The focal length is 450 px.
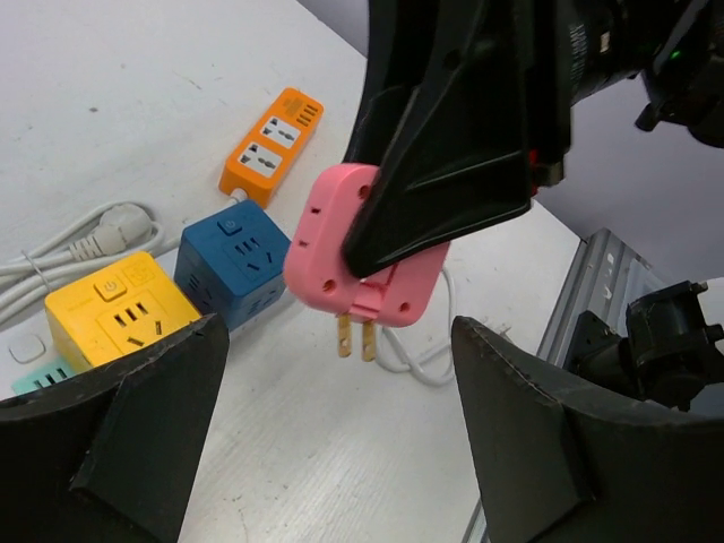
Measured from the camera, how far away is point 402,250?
16.5cm

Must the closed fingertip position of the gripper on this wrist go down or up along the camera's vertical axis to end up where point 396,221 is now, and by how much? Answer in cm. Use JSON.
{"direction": "up", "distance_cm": 3.7}

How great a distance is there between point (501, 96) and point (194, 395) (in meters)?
0.143

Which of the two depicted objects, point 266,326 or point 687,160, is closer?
point 266,326

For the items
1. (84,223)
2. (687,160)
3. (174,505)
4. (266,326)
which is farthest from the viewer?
(687,160)

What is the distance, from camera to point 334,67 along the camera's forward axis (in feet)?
1.982

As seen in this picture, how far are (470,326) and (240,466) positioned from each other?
0.236 metres

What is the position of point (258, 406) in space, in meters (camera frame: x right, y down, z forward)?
(-0.070, 0.097, 0.328)

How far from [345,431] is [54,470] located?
0.298 meters

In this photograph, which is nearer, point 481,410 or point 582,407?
point 582,407

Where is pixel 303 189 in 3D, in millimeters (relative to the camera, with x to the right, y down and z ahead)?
(-52, -89, 461)

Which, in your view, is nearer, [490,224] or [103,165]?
[490,224]

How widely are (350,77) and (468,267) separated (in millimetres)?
313

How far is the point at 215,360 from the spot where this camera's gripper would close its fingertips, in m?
0.041

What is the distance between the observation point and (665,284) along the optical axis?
67.0 centimetres

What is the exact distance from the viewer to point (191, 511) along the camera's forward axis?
27.7 centimetres

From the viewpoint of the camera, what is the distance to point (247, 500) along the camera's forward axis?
0.963 feet

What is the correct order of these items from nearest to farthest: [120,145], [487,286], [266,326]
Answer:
1. [266,326]
2. [120,145]
3. [487,286]

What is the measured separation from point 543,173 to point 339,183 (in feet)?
0.277

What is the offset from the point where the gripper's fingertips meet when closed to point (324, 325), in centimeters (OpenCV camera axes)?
(-2.0, 2.6, 23.8)

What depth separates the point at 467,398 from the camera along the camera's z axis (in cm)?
12.8

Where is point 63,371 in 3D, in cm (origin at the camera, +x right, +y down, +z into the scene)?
(-17.3, 5.7, 26.2)

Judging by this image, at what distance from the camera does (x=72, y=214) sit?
34.6 cm

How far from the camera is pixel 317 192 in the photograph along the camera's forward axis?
158 mm

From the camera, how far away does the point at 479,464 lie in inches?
4.61

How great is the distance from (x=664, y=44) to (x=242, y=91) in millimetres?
413

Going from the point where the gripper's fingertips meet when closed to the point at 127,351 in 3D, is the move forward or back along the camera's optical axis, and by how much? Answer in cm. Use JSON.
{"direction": "forward", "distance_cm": 7.8}
